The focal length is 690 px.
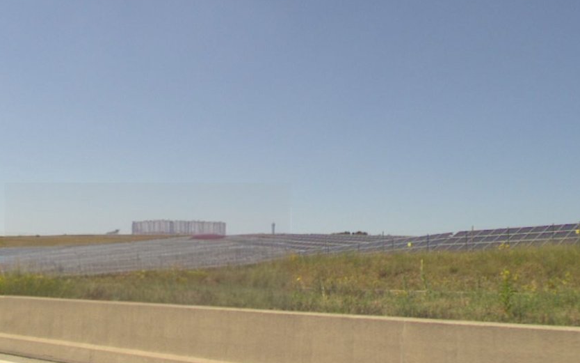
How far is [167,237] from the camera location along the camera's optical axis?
94.9ft

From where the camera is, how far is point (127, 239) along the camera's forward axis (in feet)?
101

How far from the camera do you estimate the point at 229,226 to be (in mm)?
26735

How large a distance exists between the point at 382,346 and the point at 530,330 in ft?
4.60

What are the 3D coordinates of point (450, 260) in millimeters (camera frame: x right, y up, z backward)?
(7909, -3798, -34337)

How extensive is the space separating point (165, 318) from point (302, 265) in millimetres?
17101

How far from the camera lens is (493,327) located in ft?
19.5

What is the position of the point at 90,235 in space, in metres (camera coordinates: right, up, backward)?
(-9.43, -2.50, -32.36)

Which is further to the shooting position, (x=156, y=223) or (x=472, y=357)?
(x=156, y=223)

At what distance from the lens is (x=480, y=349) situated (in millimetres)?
5953

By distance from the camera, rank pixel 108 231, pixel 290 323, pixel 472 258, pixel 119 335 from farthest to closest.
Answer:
pixel 472 258 → pixel 108 231 → pixel 119 335 → pixel 290 323

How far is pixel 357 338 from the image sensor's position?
677 cm

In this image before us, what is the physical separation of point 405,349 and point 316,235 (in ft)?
65.9

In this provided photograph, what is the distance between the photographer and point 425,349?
628 centimetres

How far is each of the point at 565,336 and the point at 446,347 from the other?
1.04 metres

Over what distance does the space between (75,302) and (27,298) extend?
1293 mm

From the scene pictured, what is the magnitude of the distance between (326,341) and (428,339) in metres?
1.12

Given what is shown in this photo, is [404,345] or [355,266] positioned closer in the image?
[404,345]

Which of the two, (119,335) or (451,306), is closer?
(451,306)

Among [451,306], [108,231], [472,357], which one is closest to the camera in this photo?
[472,357]

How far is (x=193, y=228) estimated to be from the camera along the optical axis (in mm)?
28031

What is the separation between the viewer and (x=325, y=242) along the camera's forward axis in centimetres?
2663

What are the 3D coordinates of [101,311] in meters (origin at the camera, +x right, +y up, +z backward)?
(-2.64, -1.77, -9.49)
